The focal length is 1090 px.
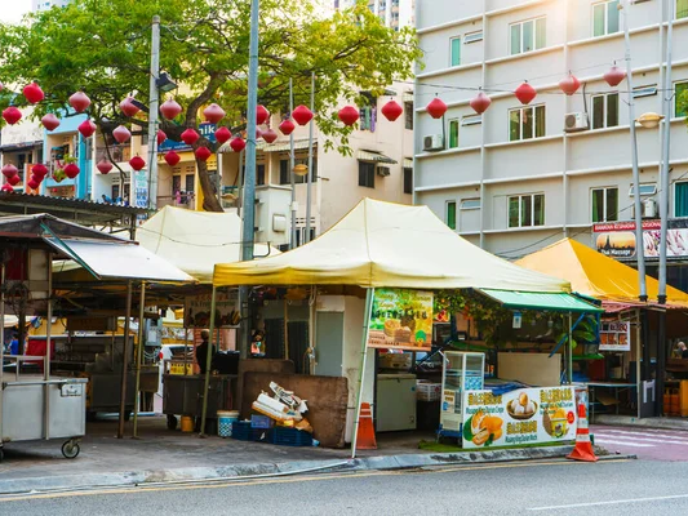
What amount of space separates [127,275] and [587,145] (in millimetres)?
23300

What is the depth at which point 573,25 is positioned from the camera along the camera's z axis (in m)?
34.4

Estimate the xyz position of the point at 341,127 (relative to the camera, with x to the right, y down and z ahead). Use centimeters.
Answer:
(-8, -412, 3441)

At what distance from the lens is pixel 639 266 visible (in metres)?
25.0

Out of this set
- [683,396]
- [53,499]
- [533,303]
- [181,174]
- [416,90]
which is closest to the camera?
[53,499]

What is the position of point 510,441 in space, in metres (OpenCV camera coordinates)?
(2.37, 2.62, 15.58)

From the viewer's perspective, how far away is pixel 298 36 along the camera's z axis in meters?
28.7

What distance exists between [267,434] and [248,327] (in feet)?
6.82

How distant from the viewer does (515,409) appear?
15722 millimetres

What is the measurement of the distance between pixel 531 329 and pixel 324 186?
28276 mm

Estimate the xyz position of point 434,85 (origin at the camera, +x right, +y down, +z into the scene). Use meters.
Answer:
(2.90, -5.53, 35.09)

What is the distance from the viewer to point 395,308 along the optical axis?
14.5 meters

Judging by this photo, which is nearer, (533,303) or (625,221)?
(533,303)

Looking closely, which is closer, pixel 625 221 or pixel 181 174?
pixel 625 221

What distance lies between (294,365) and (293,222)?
1995 centimetres

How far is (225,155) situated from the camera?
4951 cm

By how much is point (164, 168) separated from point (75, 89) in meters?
25.5

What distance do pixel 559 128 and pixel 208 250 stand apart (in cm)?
1761

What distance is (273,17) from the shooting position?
29.0 m

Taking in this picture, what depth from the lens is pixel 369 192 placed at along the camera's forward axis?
154 feet

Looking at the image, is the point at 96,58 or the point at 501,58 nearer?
the point at 96,58

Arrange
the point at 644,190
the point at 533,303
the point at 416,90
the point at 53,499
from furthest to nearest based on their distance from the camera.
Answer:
the point at 416,90 → the point at 644,190 → the point at 533,303 → the point at 53,499

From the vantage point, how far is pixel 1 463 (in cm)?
1233
